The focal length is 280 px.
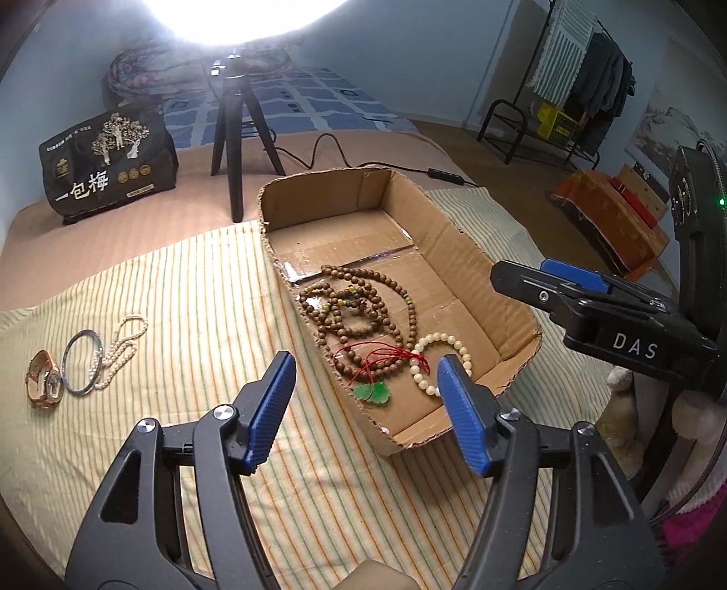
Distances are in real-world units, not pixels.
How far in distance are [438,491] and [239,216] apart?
1.175 feet

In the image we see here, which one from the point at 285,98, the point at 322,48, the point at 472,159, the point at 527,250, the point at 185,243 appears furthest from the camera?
the point at 472,159

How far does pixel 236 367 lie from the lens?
20.4 centimetres

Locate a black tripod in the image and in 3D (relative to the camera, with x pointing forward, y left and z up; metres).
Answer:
(236, 135), at (0.267, 0.148, 0.175)

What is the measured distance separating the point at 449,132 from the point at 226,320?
195.2cm

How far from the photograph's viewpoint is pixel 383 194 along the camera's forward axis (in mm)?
342

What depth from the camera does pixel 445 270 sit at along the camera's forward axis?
0.971 feet

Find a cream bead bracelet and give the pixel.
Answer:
[438, 363]

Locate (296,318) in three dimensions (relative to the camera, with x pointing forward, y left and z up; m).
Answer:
(0.243, 0.060, -0.028)

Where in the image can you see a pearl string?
[121, 351]

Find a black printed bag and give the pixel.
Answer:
(106, 167)

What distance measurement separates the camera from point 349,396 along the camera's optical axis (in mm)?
152

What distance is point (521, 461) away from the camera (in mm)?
51

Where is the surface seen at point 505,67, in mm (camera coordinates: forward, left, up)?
(1415, -1055, 1643)

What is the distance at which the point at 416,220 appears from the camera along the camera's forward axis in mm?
314

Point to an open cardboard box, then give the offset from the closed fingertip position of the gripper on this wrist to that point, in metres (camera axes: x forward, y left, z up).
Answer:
(459, 245), offset (0.143, -0.098, 0.077)

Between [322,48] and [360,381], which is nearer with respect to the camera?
[360,381]

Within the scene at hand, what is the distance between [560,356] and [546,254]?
92.7cm

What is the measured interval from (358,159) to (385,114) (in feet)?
1.245

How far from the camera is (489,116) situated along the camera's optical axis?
1527 mm

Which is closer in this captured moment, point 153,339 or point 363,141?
point 153,339

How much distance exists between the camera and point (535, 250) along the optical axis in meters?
0.401

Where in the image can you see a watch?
(43,379)
